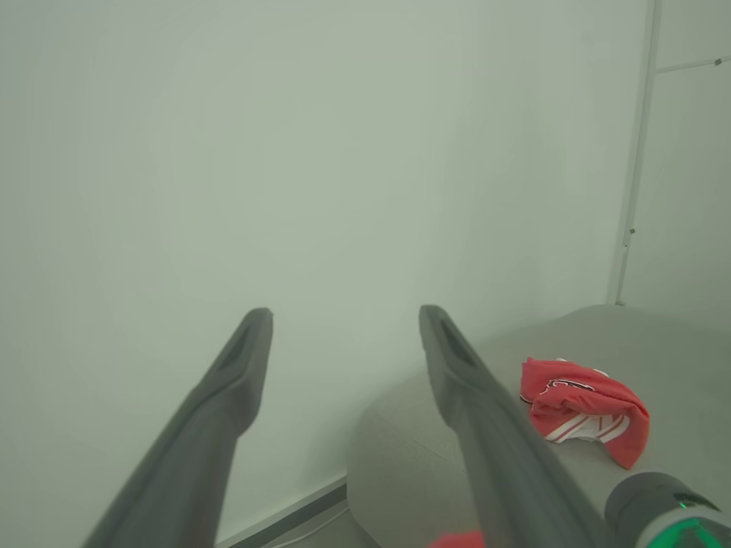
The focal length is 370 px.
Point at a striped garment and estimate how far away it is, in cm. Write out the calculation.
Position in the image: (583, 407)
Edge pixels: (572, 438), (597, 370)
Size in pixels = √((597 - 572)² + (438 - 370)²) = 72 px
True size ≈ 10.3 cm
Distance from the camera = focal length × true size / size in pixels = 370 × 10.3 / 72 = 52.9 cm
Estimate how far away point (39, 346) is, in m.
0.476
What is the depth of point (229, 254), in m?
0.613
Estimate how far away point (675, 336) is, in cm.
92.3
